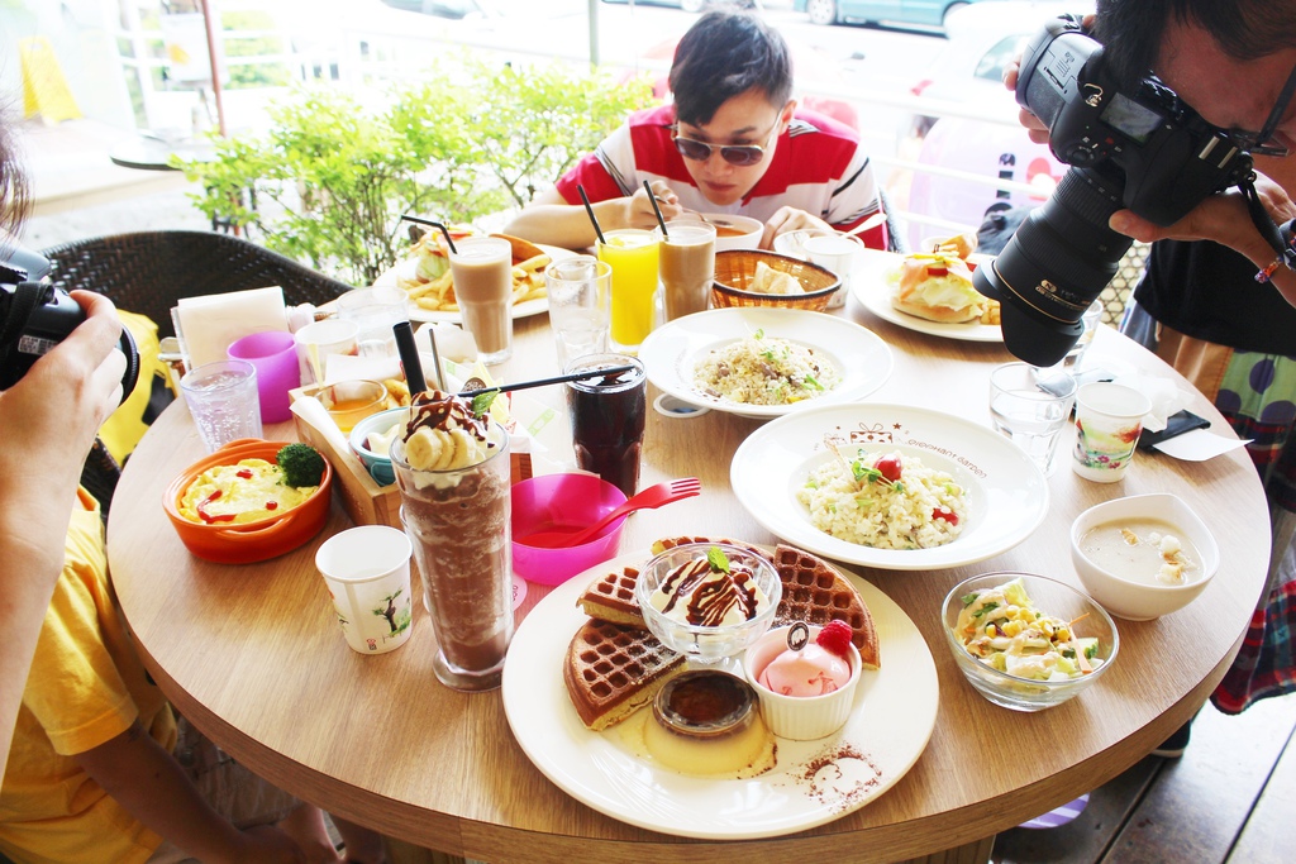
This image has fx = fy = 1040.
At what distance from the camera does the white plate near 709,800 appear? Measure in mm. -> The depth is 621 millimetres.
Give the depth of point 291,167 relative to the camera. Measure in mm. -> Around 1847 millimetres.
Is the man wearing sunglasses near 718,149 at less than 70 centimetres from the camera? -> No.
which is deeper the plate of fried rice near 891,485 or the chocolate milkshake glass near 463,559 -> That's the plate of fried rice.
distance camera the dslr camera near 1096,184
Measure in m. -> The camera is 0.813 metres from the dslr camera near 1096,184.
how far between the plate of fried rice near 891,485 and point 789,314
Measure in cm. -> Looks like 37.2 centimetres.
